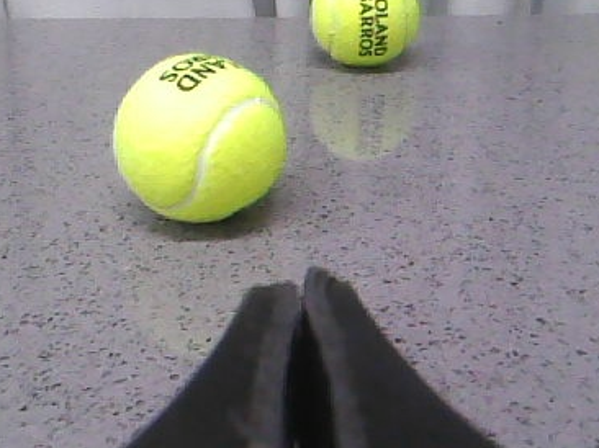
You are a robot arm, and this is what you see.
Prompt: How wide do my fingers need to spread to hold the tennis ball at column 202, row 138 in inches?
Response: 2.7 inches.

Prompt: For this image, determine the depth of the tennis ball at column 202, row 138. Report lengths in inches.
Response: 11.7 inches.

